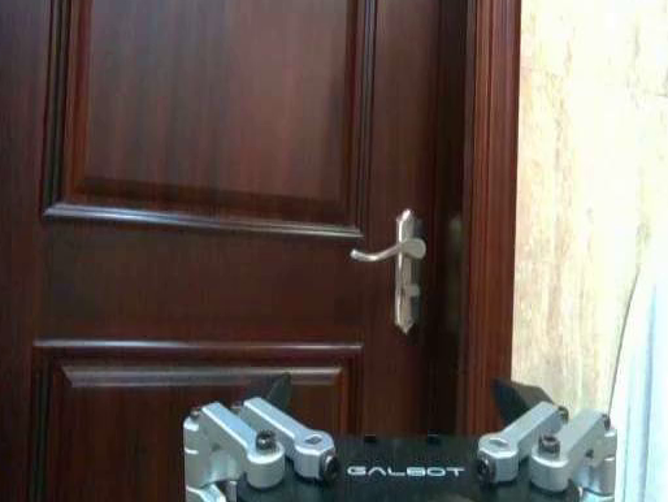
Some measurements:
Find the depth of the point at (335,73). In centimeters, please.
around 68.1 cm
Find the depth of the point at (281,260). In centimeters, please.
around 65.8 cm
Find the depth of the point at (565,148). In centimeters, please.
around 62.3 cm
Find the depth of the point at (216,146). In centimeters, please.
around 64.8 cm
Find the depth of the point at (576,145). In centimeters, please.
around 62.6 cm
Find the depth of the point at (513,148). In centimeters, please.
around 59.1 cm
